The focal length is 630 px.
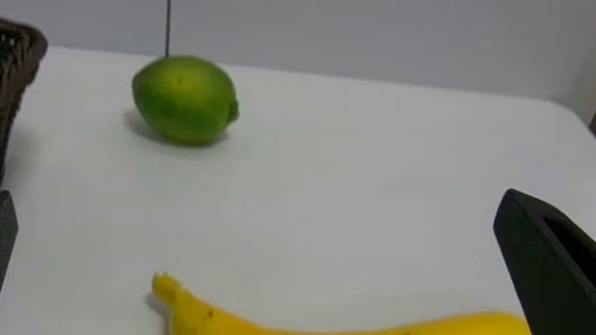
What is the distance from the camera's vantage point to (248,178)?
47.5 cm

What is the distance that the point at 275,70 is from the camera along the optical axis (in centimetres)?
66.9

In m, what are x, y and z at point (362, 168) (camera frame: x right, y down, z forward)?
(0.048, 0.002, 0.515)

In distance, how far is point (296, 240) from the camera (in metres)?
0.413

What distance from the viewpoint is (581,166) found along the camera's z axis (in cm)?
57.5

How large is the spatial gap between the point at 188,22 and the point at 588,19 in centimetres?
37.8

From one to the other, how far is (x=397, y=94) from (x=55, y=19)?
0.354 metres

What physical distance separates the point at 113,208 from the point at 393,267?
0.616 feet

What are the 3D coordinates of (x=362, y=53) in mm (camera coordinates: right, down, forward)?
(60, -111, 663)

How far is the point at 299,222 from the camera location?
433mm

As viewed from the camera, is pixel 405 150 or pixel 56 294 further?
pixel 405 150

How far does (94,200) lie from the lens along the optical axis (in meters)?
0.415

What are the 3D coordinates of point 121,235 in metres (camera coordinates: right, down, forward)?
(-0.113, 0.043, 0.387)

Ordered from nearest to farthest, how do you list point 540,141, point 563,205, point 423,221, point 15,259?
point 15,259, point 423,221, point 563,205, point 540,141

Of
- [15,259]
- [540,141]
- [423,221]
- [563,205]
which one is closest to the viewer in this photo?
[15,259]

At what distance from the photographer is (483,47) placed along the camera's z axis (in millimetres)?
664

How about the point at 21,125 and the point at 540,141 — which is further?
the point at 540,141

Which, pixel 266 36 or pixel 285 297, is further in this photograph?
pixel 266 36

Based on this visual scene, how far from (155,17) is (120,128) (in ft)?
0.552

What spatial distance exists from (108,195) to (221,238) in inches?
3.50

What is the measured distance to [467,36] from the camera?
0.656m

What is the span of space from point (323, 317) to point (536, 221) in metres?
0.244

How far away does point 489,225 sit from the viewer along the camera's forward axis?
470mm
